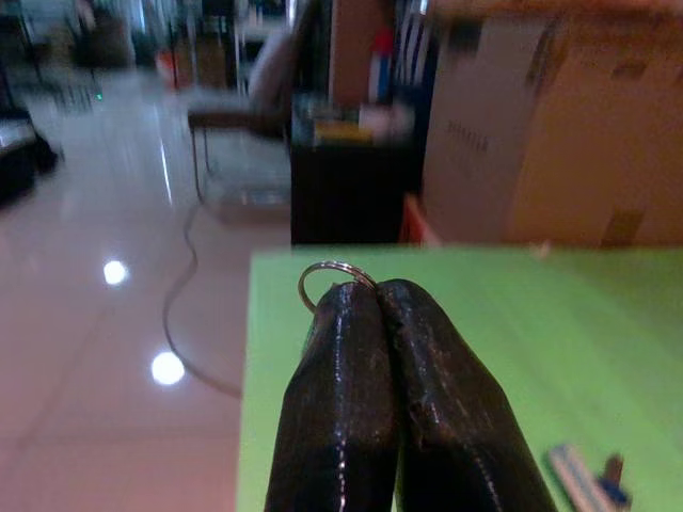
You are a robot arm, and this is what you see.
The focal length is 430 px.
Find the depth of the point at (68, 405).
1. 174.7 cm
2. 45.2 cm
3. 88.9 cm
3

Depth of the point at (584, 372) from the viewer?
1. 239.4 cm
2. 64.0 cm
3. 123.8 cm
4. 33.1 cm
4

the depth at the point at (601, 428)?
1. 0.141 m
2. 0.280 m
2

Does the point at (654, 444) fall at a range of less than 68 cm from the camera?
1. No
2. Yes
2

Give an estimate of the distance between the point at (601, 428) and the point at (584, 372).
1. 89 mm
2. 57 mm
2

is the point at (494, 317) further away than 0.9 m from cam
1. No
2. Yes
1

